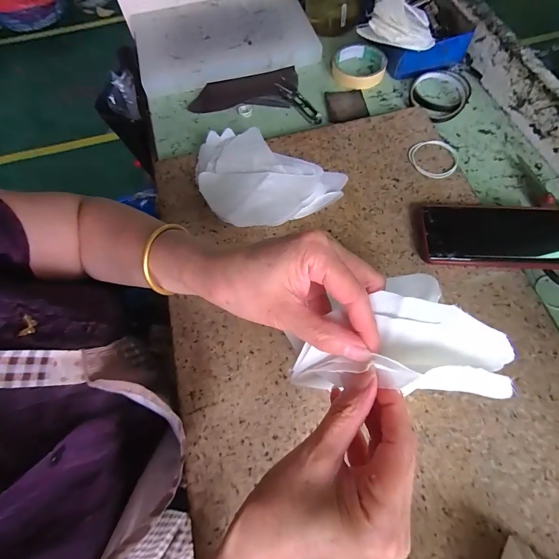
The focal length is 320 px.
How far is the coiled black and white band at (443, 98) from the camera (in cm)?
48.5
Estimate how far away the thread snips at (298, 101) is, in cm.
50.2
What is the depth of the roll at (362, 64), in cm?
51.7
